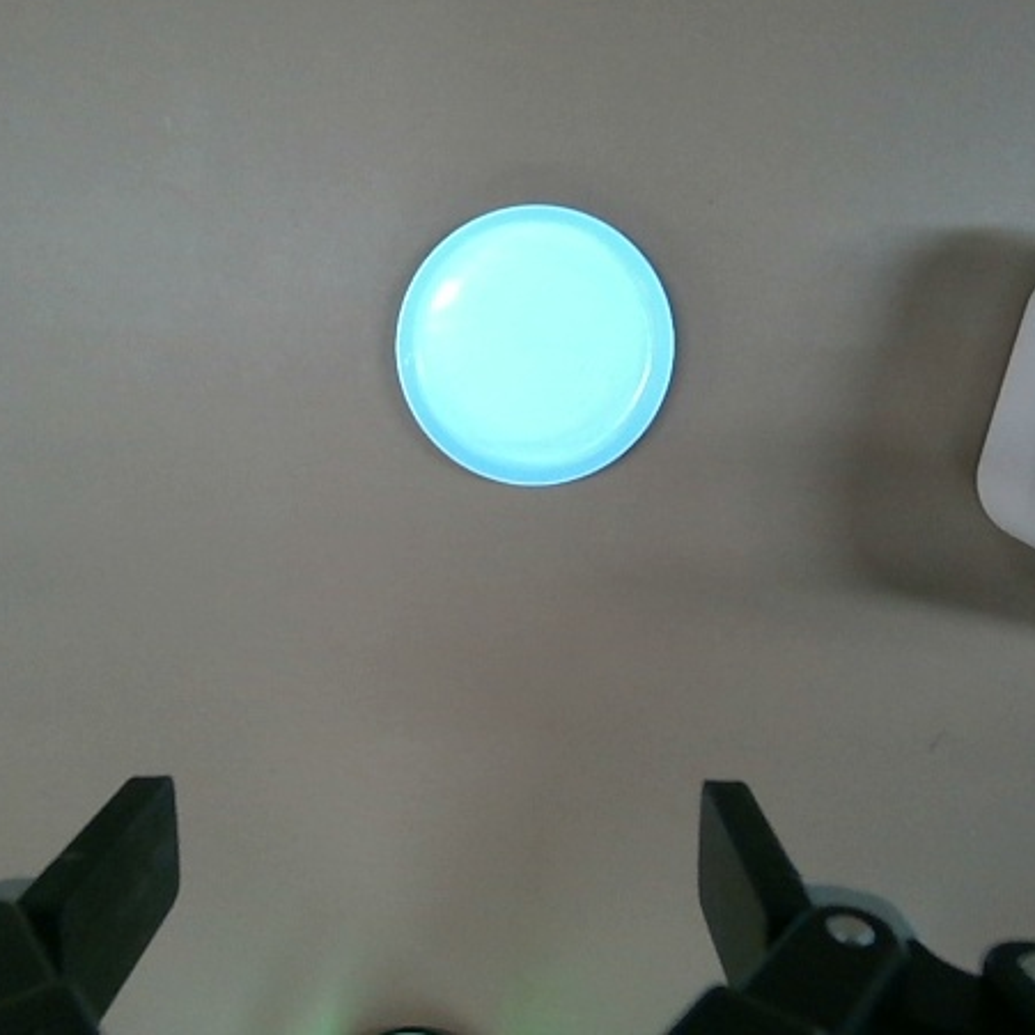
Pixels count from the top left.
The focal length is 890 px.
The breadth of the light blue plate near [535, 345] is about 18.5 centimetres.
